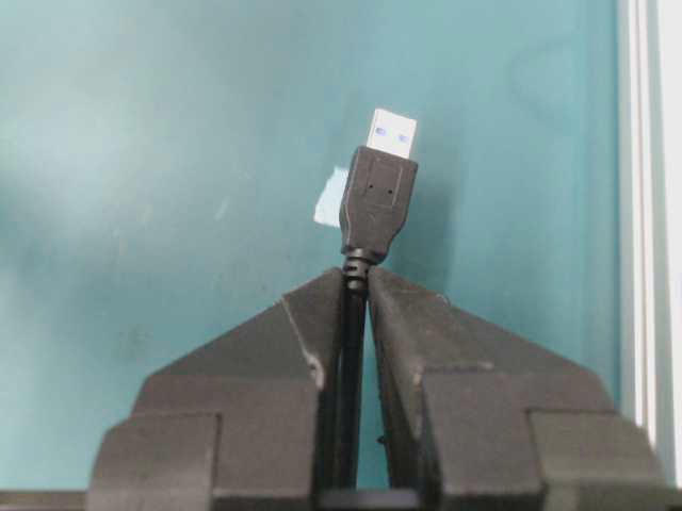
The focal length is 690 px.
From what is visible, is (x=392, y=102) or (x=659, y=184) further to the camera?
(x=392, y=102)

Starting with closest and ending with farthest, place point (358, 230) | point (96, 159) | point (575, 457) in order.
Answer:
point (575, 457) → point (358, 230) → point (96, 159)

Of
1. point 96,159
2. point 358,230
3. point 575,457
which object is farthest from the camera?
point 96,159

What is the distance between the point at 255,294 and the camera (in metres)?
0.18

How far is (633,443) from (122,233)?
0.15 meters

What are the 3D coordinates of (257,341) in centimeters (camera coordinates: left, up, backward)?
(1.1, -1.0, -9.5)

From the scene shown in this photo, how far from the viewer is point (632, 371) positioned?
171 millimetres

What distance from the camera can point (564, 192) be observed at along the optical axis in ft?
0.63

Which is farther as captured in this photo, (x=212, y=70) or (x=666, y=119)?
(x=212, y=70)

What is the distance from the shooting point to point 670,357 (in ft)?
0.54

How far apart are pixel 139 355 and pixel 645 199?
0.14m

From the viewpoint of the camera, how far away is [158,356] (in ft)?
0.57

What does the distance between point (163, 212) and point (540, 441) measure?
13.8 centimetres

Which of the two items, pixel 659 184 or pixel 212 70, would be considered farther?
pixel 212 70

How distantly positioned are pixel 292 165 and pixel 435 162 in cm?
4.0

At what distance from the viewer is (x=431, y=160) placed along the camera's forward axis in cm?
19.4

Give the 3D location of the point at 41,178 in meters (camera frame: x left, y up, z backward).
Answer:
(0.081, 0.024, -0.189)

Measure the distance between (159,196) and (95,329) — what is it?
39 mm

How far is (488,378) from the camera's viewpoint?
79 mm

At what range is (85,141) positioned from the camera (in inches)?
7.59

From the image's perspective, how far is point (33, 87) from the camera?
0.650 feet

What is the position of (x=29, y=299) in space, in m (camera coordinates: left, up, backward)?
(0.079, -0.009, -0.177)

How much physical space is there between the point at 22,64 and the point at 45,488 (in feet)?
0.39
